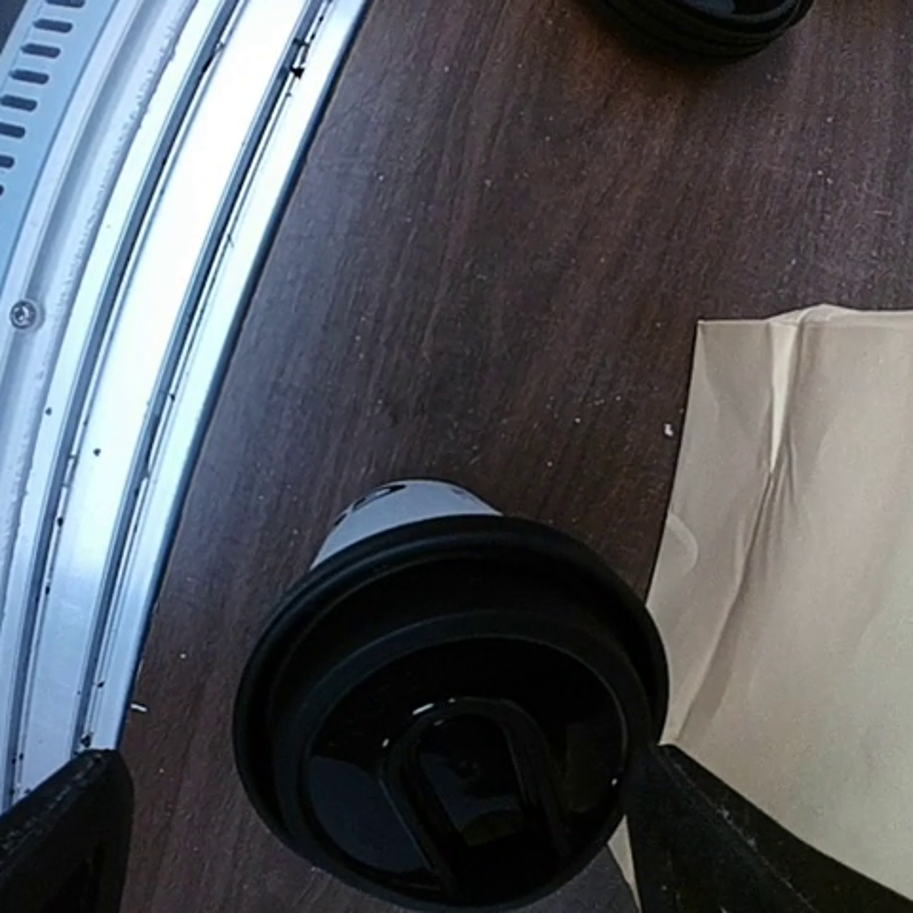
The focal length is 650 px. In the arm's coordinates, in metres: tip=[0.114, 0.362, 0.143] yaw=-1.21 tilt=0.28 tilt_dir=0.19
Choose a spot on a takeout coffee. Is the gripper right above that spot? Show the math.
Takeout coffee: pixel (451, 704)
Where the gripper would land: (376, 764)
Gap right in the image: about 0.012 m
Gap up in the image: about 0.012 m
Image right, in the arm's axes = (cos(yaw), sin(yaw)) = (cos(-1.21), sin(-1.21)) = (0.353, -0.936)
Image up, in the arm's axes = (-sin(yaw), cos(yaw)) = (0.936, 0.353)
Move = gap right * image right + gap up * image up = 0.012 * (0.353, -0.936) + 0.012 * (0.936, 0.353) = (0.015, -0.007) m
Target = tip + move = (0.114, 0.362) + (0.015, -0.007) = (0.129, 0.355) m
Length of the move = sqrt(0.015^2 + (-0.007)^2) = 0.017 m
Lined up (within 0.02 m)? 0.017 < 0.02, so yes
